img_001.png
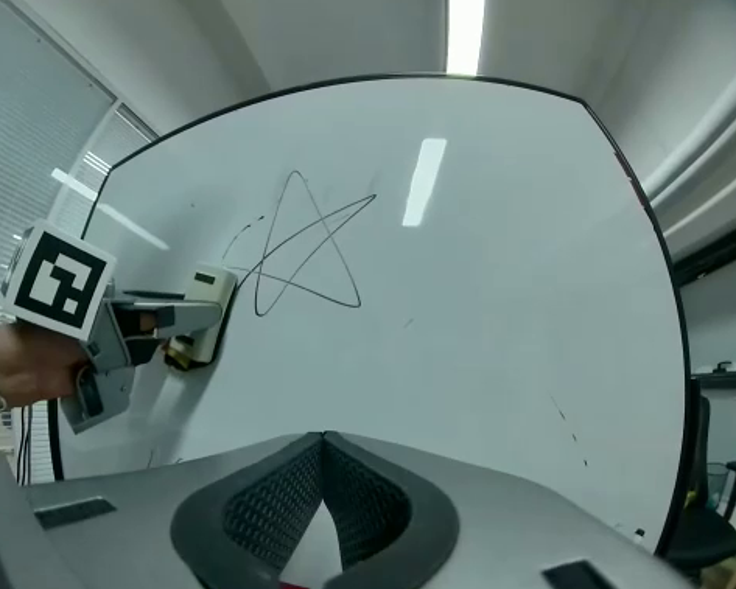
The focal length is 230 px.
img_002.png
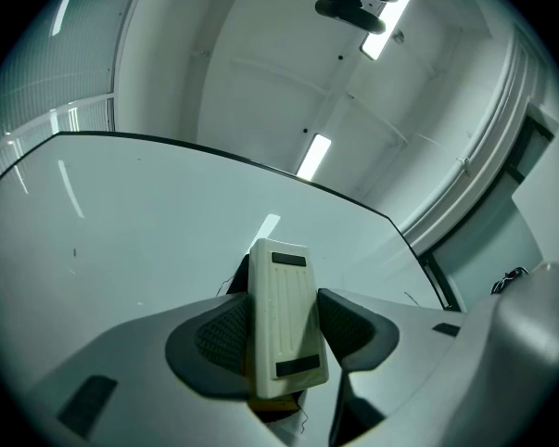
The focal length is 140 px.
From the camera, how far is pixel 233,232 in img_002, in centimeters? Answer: 15 cm
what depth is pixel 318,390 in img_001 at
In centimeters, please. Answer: 22 cm
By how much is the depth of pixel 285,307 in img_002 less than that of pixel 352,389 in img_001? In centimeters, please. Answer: 14 cm
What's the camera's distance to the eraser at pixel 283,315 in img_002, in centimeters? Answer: 8 cm
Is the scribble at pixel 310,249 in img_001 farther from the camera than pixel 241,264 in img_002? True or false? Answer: True
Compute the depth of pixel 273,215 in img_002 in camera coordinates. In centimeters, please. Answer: 20 cm
